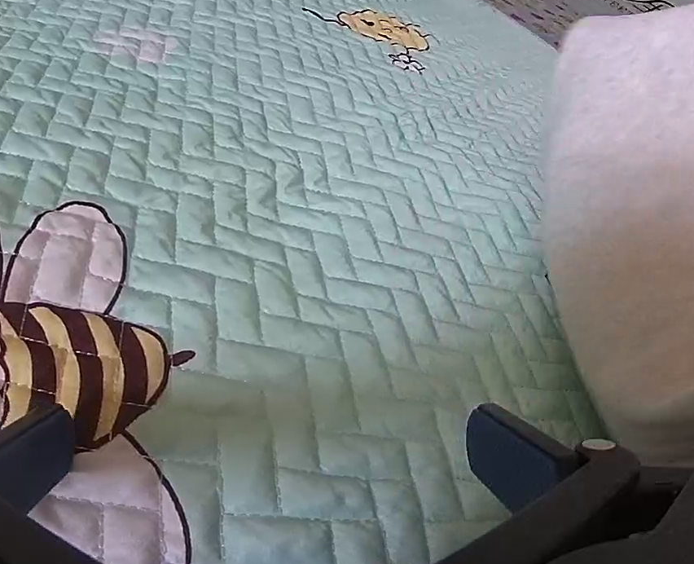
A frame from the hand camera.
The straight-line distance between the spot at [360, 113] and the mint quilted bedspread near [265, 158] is 10.7 centimetres.
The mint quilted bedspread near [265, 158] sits 29.3 centimetres from the camera.
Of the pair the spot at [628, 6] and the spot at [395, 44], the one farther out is the spot at [628, 6].
